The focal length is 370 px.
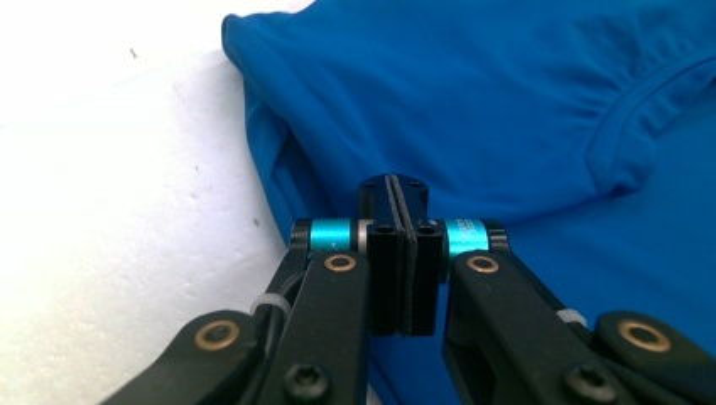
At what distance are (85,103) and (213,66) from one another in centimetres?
4.7

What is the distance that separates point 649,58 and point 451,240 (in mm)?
178

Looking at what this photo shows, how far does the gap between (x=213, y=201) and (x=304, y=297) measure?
0.231ft

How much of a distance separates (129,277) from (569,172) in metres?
0.150

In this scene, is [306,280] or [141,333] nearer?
[306,280]

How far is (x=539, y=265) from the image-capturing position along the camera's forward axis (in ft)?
0.388

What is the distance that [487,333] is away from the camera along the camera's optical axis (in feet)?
0.200

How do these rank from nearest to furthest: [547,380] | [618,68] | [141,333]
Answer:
[547,380] < [141,333] < [618,68]

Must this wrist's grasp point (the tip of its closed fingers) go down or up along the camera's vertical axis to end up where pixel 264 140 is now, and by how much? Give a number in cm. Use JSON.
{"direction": "up", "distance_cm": 2.1}

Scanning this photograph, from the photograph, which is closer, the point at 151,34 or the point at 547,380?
the point at 547,380

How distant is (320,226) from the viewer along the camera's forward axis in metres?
0.086

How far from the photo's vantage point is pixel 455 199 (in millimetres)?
118

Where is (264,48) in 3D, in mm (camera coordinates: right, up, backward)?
(-32, 53, -126)

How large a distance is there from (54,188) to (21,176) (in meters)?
0.012

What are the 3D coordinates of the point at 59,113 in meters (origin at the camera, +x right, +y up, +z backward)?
(-0.105, 0.031, -0.128)

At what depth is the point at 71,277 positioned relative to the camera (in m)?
0.104

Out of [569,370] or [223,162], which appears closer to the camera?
[569,370]

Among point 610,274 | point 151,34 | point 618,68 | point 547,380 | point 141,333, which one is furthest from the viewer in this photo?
point 618,68

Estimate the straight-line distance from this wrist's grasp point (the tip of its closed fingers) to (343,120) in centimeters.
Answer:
3.3

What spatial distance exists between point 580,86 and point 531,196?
78 millimetres

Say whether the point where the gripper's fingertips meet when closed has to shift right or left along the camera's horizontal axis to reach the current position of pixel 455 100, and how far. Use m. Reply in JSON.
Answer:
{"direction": "right", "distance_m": 0.028}

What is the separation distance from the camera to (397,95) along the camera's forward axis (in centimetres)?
13.4

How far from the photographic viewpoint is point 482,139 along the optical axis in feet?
0.443

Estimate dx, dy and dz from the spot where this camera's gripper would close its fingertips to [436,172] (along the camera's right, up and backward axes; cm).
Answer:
(1.6, 1.2, -1.1)

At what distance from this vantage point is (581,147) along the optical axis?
14.3 cm

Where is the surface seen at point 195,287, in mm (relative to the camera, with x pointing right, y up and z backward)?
(-48, -25, -107)

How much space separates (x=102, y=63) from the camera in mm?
140
